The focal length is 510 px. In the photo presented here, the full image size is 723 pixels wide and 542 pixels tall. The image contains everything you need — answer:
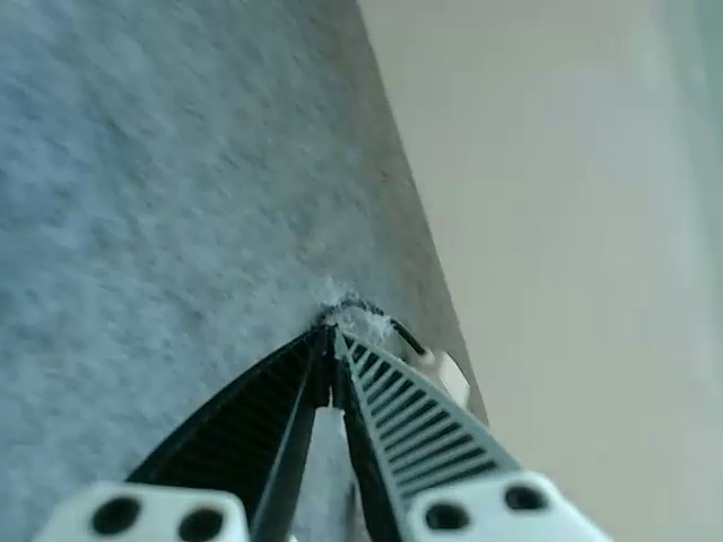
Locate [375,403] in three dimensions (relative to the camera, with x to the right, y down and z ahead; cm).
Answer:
(0.3, 2.6, 10.0)

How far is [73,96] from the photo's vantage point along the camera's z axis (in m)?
0.164

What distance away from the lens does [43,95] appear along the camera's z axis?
0.155 m

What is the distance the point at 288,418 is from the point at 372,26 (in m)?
0.397

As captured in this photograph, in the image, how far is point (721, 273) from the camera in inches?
15.11

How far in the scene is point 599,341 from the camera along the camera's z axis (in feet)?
1.432

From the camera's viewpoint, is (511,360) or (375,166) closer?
(375,166)

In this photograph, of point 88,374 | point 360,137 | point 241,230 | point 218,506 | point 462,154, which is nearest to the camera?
point 218,506

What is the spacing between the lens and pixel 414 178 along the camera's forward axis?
451mm

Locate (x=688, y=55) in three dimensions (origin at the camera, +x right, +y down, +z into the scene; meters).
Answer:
(0.224, -0.148, 0.348)

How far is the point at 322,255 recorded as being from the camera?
0.280 metres

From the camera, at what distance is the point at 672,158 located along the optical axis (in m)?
0.374

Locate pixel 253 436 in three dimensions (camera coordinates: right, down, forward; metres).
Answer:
(-0.019, 0.030, 0.093)

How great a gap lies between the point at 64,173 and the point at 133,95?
0.046 m

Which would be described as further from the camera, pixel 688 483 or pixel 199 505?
pixel 688 483

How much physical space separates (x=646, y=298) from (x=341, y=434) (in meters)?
0.289

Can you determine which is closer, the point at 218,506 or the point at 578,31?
the point at 218,506

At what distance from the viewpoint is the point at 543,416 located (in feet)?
1.566

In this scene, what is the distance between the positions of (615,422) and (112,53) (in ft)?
1.521

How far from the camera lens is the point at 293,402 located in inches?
4.04

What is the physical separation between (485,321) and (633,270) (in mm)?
129

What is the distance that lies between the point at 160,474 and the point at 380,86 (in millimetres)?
385

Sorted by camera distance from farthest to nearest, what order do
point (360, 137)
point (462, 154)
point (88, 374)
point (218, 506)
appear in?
point (462, 154) → point (360, 137) → point (88, 374) → point (218, 506)
